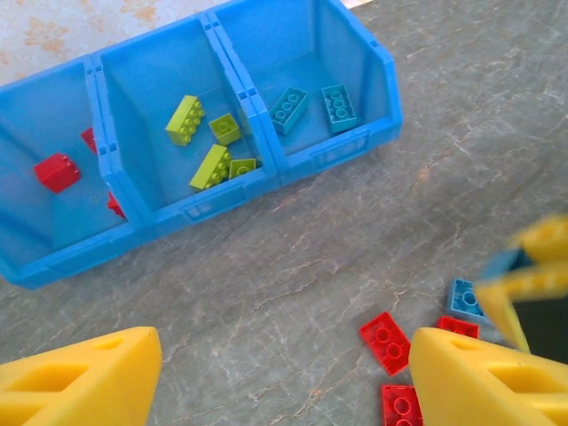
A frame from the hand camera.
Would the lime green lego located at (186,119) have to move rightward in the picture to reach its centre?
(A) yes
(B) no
(A)
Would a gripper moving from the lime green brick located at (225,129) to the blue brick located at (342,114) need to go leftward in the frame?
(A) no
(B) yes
(A)
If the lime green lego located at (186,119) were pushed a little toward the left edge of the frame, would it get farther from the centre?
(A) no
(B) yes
(B)
